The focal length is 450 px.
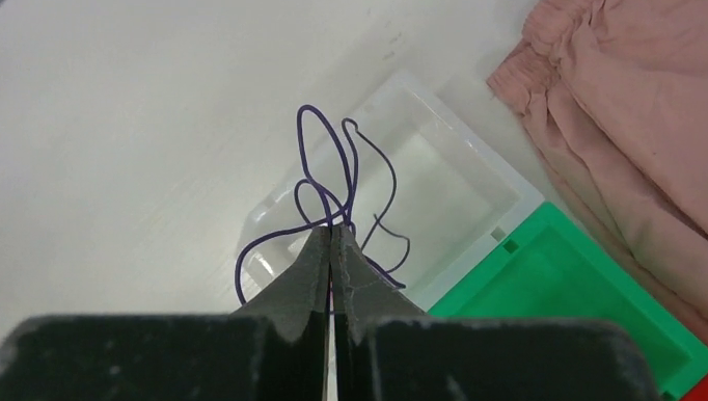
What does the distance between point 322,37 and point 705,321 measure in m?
0.348

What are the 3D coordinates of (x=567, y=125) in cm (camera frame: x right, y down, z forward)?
(14.8, -5.3, 31.5)

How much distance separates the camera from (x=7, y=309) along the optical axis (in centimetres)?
39.1

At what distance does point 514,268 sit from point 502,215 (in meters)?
0.083

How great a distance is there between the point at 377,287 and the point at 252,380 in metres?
0.061

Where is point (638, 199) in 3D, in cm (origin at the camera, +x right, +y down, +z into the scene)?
(19.0, -0.1, 30.6)

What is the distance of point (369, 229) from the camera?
354 mm

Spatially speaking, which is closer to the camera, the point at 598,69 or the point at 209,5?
the point at 598,69

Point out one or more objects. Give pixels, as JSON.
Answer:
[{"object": "dark purple cable", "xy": [328, 172]}, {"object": "clear bin", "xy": [479, 156]}]

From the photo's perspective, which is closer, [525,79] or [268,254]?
[525,79]

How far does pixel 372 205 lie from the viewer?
0.356 meters

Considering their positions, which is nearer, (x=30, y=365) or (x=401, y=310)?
(x=30, y=365)

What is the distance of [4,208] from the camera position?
40.0 cm

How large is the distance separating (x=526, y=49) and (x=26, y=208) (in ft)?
1.481

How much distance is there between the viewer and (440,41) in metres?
0.364

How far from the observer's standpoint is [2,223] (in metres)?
0.399

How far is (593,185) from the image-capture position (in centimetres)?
31.1

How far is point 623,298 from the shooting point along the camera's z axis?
0.873 feet
